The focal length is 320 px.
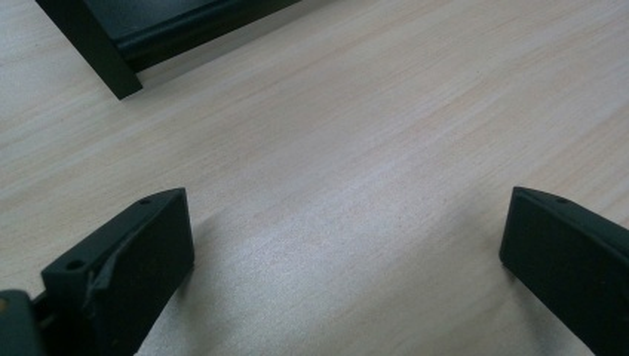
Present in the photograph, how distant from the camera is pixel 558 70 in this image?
138mm

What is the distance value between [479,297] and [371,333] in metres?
0.04

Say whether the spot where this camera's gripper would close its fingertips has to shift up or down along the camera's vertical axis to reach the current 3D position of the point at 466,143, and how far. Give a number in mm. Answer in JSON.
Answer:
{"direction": "up", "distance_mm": 21}

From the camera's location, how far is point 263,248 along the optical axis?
0.10m

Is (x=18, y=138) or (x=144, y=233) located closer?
(x=144, y=233)

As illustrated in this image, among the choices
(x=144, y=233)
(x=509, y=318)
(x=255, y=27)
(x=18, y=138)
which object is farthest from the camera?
(x=255, y=27)

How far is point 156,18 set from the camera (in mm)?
136

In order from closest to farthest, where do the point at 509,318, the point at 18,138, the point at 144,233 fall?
1. the point at 144,233
2. the point at 509,318
3. the point at 18,138

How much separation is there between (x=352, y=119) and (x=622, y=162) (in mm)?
101

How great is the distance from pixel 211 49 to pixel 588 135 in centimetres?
15.7

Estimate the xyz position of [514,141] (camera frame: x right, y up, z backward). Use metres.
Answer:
(0.076, 0.014, -0.122)

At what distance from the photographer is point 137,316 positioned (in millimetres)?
63

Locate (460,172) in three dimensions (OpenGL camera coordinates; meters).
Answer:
(0.053, 0.002, -0.116)

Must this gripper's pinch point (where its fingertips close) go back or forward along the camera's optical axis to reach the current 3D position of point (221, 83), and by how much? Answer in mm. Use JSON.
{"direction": "forward", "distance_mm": 19}

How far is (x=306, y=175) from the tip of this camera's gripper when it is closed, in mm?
15

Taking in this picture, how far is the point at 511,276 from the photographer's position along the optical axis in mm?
100

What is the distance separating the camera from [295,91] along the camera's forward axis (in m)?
0.13

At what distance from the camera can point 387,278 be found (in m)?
0.10

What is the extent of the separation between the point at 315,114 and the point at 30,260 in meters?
0.11

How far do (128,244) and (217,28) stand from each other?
110mm

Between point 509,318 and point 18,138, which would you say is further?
point 18,138

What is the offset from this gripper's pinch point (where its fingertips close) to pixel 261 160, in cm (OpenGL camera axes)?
(-2.9, 1.4, -0.4)

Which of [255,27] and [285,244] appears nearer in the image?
[285,244]

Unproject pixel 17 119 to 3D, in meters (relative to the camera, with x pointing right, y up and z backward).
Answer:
(-0.115, 0.023, -0.124)

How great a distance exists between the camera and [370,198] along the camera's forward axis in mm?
111

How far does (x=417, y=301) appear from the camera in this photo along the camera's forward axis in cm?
9.7

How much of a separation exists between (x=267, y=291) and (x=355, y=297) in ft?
0.09
